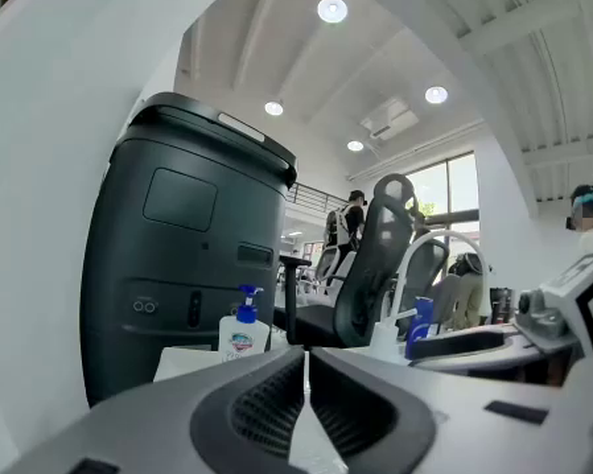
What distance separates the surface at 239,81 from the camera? around 15.4 feet
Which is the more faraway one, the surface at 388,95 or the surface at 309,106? the surface at 309,106
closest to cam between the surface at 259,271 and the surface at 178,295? the surface at 178,295
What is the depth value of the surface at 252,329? around 0.9 feet
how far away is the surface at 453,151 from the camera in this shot around 13.1 feet
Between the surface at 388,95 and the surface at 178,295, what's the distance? around 18.6 feet
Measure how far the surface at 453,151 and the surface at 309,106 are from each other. around 13.2 feet
